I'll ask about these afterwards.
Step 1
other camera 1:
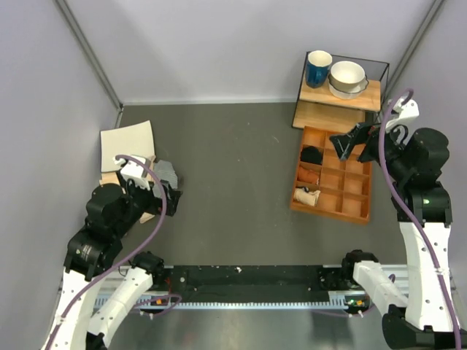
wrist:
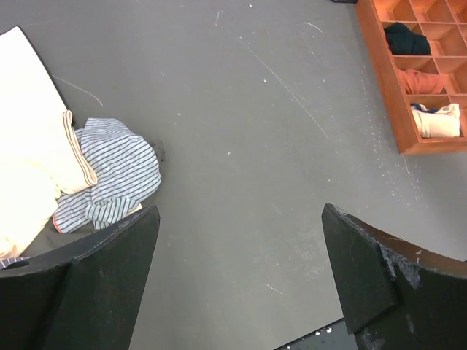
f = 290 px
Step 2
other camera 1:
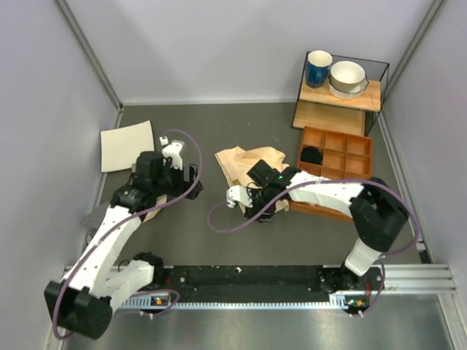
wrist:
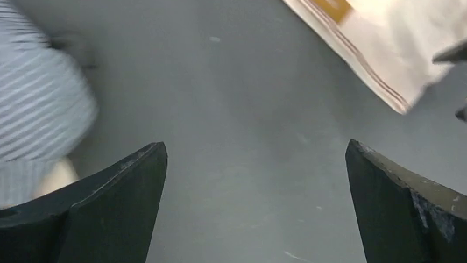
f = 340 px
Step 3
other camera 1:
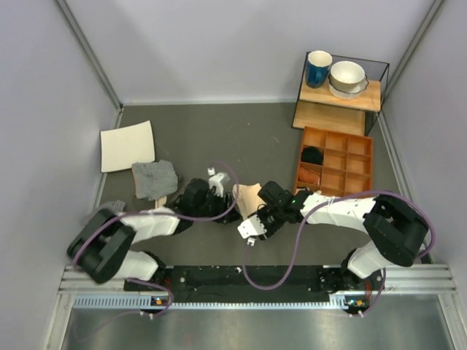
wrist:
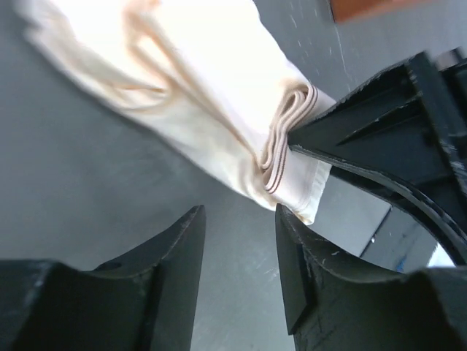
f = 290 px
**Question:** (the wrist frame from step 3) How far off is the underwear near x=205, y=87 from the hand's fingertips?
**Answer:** Something like 6.5cm.

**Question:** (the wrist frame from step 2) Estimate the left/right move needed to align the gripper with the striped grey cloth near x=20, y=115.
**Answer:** Roughly 16.0cm left for the striped grey cloth near x=20, y=115.

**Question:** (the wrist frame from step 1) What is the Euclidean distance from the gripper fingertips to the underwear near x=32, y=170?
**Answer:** About 36.7cm from the underwear near x=32, y=170.

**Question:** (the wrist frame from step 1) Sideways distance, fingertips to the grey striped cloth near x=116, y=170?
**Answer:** For the grey striped cloth near x=116, y=170: 16.5cm left.

